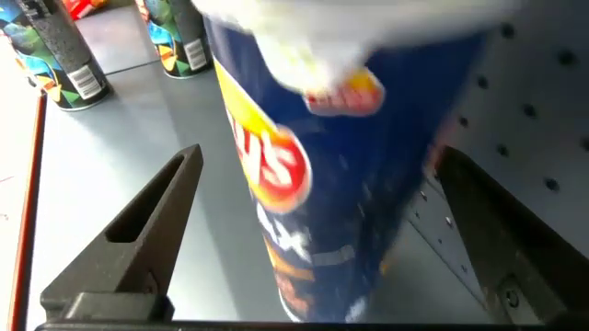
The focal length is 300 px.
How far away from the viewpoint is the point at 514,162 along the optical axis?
6.15 inches

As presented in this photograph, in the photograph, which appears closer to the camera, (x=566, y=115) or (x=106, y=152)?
(x=566, y=115)

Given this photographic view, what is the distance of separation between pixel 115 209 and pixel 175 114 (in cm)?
13.6

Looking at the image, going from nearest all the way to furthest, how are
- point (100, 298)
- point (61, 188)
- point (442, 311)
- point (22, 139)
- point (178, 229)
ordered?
point (100, 298) < point (178, 229) < point (442, 311) < point (61, 188) < point (22, 139)

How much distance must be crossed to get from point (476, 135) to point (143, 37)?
0.523 metres

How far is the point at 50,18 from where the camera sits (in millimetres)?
305

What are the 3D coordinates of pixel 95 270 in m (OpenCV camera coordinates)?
(-0.046, 0.024, 0.070)

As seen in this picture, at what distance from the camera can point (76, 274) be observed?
0.069 m

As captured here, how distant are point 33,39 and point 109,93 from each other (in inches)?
3.85

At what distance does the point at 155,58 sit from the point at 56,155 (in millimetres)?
204

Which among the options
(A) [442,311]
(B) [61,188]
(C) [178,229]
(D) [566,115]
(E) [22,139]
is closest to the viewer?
(C) [178,229]

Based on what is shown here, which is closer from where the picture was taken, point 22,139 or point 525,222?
point 525,222

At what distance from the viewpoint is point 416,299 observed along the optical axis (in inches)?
8.41

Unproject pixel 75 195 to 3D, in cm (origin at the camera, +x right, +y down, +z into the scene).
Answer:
(-20.5, 2.6, 28.2)

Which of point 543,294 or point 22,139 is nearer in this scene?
point 543,294

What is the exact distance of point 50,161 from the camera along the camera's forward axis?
31.2 cm

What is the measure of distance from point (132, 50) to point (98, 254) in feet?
1.605

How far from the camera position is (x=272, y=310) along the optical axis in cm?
21.1

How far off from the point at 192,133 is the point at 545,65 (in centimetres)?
30.3

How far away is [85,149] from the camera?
0.323 meters

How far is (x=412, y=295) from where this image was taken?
21.6 cm

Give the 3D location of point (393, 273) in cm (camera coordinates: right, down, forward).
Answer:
(7.4, 8.0, 22.7)

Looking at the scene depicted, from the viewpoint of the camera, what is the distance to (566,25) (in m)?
0.118
